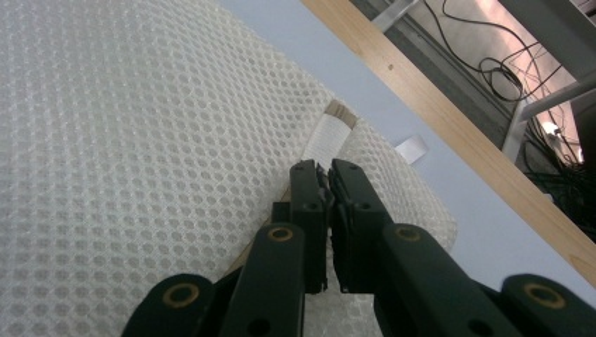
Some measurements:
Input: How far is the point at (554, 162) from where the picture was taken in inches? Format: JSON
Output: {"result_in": 55.2}
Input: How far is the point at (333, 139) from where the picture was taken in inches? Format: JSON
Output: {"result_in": 4.4}
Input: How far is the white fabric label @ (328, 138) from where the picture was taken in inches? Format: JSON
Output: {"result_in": 4.3}
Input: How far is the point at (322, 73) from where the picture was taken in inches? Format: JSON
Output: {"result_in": 5.8}
